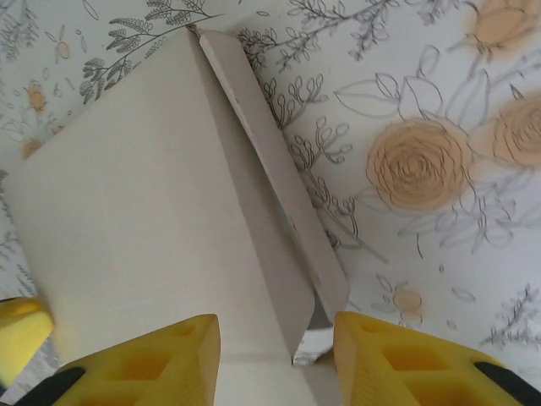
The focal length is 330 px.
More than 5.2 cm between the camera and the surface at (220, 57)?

Yes.

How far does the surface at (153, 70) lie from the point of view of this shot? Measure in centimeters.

13.1

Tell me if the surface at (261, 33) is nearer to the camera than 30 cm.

Yes.

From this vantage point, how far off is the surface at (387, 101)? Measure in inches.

5.1

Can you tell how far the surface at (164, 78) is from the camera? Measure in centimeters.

12.9

